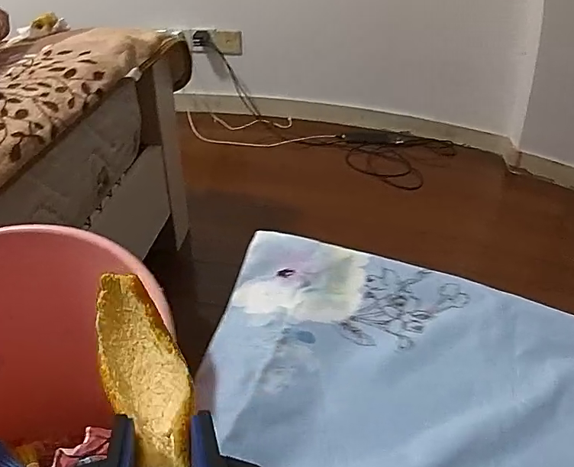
Q1. Which is further into the scene, the surface at (115,21) or the surface at (33,219)?
A1. The surface at (115,21) is the farther one.

Q2. Which is further into the scene, the surface at (321,171) or the surface at (71,216)?
A2. The surface at (321,171) is the farther one.

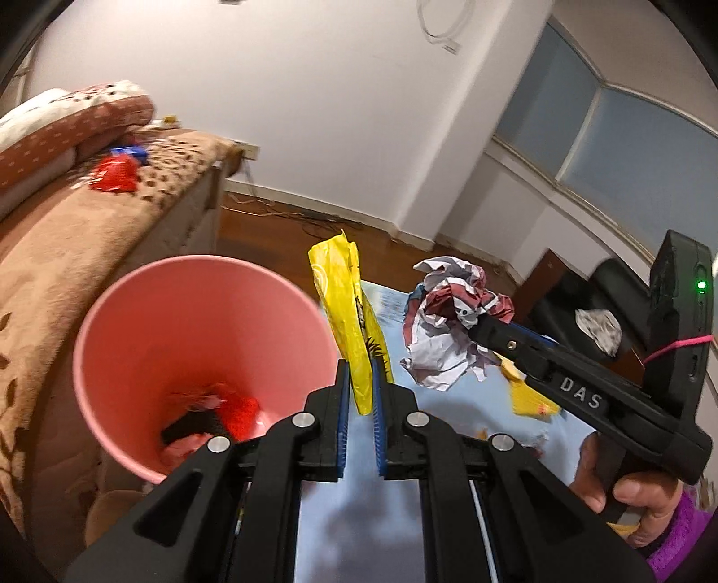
Q3. Which is further into the scene, the surface at (225,181) or the surface at (509,250)?
A3. The surface at (509,250) is the farther one.

Q4. Which is further into the scene, the surface at (400,67) or the surface at (427,328)?
A4. The surface at (400,67) is the farther one.

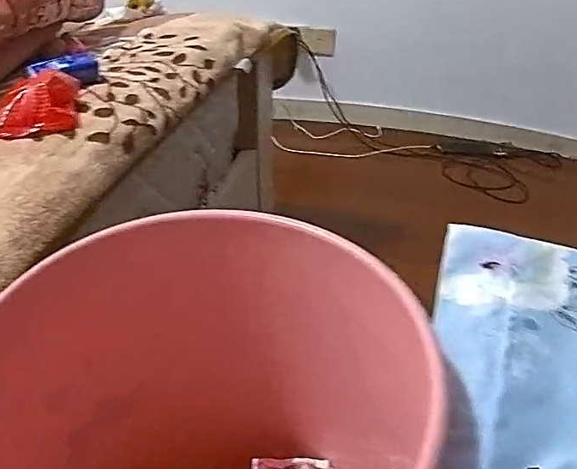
Q5. Which is further into the scene, the surface at (506,169) or the surface at (408,228)?
A5. The surface at (506,169) is the farther one.

Q6. Which is further into the scene, the surface at (253,9) or the surface at (497,267)?
A6. The surface at (253,9) is the farther one.

